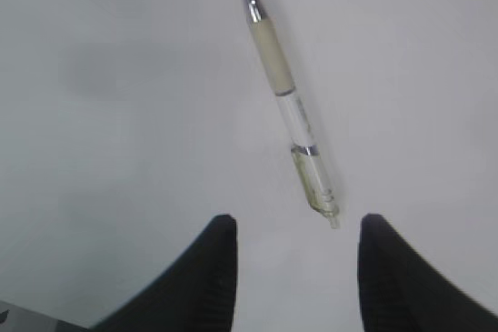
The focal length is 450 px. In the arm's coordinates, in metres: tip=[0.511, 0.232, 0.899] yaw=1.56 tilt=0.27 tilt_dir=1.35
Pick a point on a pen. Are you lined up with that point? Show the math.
Pen: pixel (288, 104)
Going straight down, the gripper lands at: (232, 93)
Offset right in the image ≈ 0.027 m
Offset up in the image ≈ -0.006 m
Image right, in the arm's axes = (cos(yaw), sin(yaw)) = (cos(1.56), sin(1.56)) = (0.011, 1.000)
Image up, in the arm's axes = (-sin(yaw), cos(yaw)) = (-1.000, 0.011)
Move = offset right × image right + offset up × image up = 0.027 × (0.011, 1.000) + (-0.006) × (-1.000, 0.011) = (0.006, 0.027) m
Goal = tip + move = (0.511, 0.232) + (0.006, 0.027) = (0.517, 0.259) m
Distance to move = √(0.006² + 0.027²) = 0.028 m
Lined up (within 0.02 m)? 0.028 ≥ 0.02, so no
